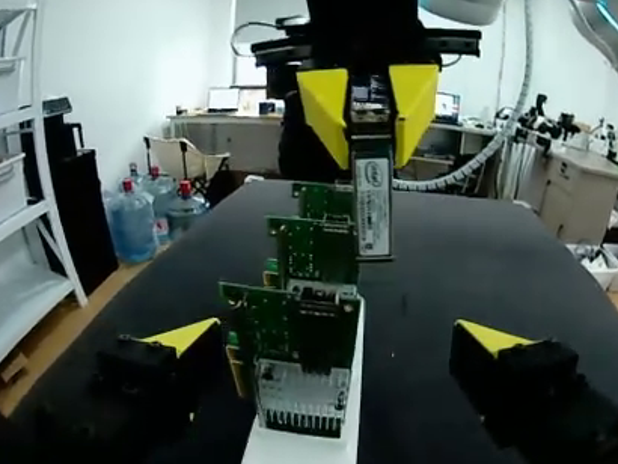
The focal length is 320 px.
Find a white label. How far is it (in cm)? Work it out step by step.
Position in the image: (373, 172)
Endpoints: (373, 158), (373, 255)
Size in the image = 255 - 158 = 97 px
Real size: about 3.4 cm
Distance from the camera = focal length * real size / size in the image = 320 * 3.4 / 97 = 11.2 cm
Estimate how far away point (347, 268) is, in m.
0.213
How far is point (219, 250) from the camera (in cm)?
44.6
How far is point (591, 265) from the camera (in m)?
1.415
